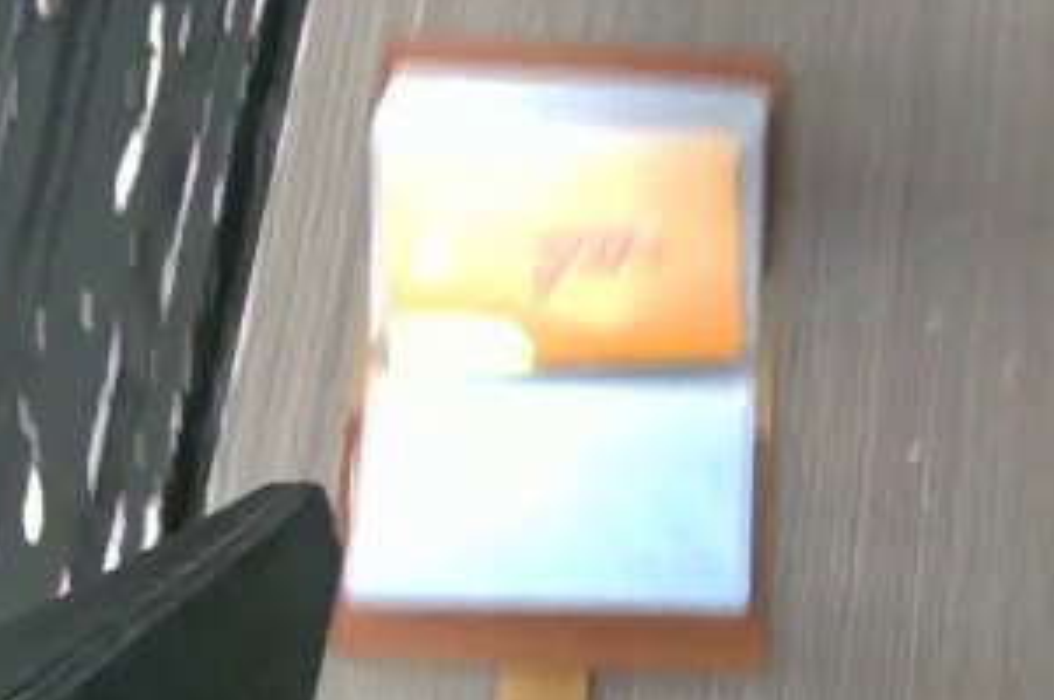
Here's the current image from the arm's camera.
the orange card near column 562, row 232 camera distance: 37 cm.
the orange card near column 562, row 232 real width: 6 cm.
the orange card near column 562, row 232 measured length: 9 cm.
